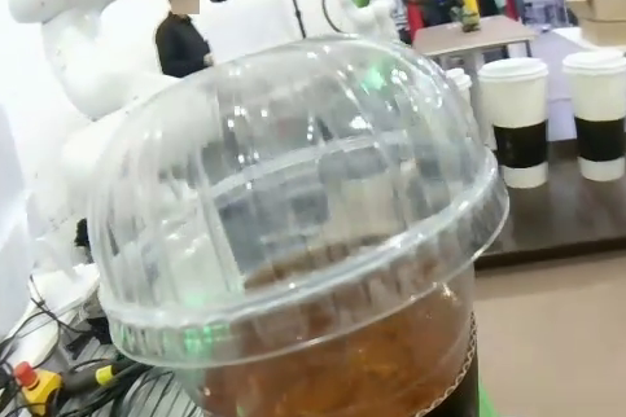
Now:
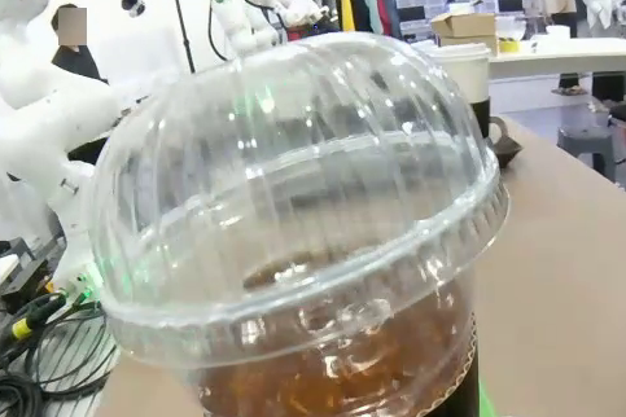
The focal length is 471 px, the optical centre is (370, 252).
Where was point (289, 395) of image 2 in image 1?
moved
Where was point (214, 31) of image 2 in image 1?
[328, 2]
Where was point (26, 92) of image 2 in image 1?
[100, 97]
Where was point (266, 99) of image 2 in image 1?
moved
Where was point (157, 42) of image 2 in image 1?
[269, 13]
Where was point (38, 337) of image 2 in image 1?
[124, 387]
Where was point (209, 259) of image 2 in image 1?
moved
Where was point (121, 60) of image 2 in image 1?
[226, 33]
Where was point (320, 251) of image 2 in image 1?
moved
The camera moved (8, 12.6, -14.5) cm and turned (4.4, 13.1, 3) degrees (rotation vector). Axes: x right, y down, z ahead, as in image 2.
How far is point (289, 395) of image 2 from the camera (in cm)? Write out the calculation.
In image 1: it moved, so can't triangulate
Depth by eye ≈ 8.3 cm
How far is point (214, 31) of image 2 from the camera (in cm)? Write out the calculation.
In image 1: (328, 2)
Lens distortion: too large to triangulate
Depth by eye ≈ 216.9 cm
